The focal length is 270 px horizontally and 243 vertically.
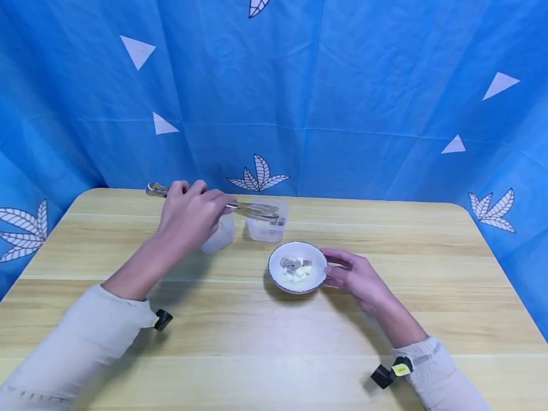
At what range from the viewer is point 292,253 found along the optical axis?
565mm

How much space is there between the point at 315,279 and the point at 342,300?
8.2cm

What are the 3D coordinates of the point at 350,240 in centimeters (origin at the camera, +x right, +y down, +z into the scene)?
(18.0, 9.2, 62.1)

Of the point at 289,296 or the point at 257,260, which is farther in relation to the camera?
the point at 257,260

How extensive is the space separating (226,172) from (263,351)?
42.4cm

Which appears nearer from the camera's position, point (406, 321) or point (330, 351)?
point (406, 321)

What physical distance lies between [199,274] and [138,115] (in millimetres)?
365

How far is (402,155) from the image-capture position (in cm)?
59.4

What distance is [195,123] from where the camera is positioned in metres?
0.552

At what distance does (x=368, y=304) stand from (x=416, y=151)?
0.390 metres

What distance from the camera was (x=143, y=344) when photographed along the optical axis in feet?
1.529

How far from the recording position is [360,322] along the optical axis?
498 mm

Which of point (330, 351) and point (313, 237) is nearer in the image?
point (330, 351)

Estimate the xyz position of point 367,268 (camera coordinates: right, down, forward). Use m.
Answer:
(0.162, 0.122, 0.455)

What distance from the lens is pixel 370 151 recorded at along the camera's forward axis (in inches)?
23.35

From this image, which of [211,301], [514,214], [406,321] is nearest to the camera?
[406,321]

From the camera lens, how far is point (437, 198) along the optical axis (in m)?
0.691

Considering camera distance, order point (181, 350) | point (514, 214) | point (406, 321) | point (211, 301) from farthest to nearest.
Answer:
point (514, 214)
point (211, 301)
point (181, 350)
point (406, 321)

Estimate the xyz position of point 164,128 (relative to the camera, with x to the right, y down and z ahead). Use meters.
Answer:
(-0.221, -0.174, 0.564)

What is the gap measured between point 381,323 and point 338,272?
112 millimetres

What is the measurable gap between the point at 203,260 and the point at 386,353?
0.402m

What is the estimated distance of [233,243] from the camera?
0.609 m

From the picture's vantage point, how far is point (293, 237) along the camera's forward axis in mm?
622
